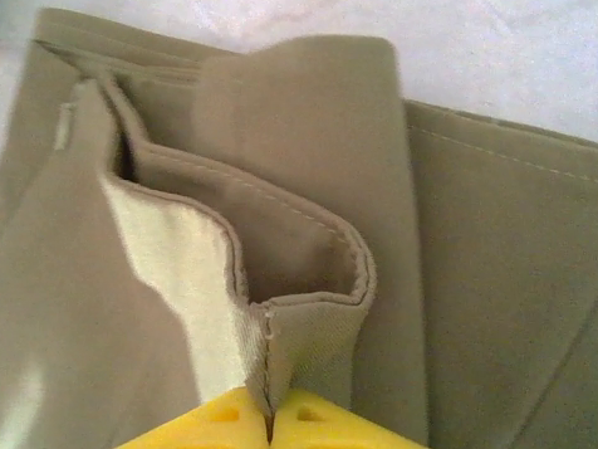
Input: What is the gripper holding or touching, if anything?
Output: The gripper is pinching the stitched edge of a piece of folded fabric.
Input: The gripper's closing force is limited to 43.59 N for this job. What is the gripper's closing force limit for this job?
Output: 43.59 N
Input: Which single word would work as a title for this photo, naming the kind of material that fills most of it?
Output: Fabric
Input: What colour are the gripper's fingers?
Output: The gripper's fingers are yellow.
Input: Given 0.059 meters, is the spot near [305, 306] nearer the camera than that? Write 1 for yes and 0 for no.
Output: 0
